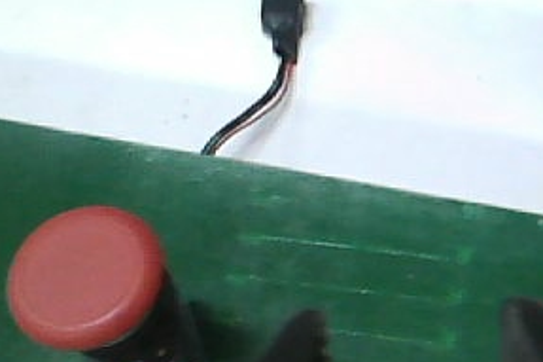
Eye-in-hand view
> I'm about to grab the red button. How wide is it? I need it in centimeters. Tell me briefly.
The true width of the red button is 3.8 cm.
> i need the depth for the small black plug
I need it in centimeters. Tell me briefly.
Seen from the camera, the small black plug lies at a depth of 43.8 cm.
> How far away from the viewer does the red button sit? I need it in centimeters. Tell me briefly.
The red button appears at a camera distance of 23.7 cm.
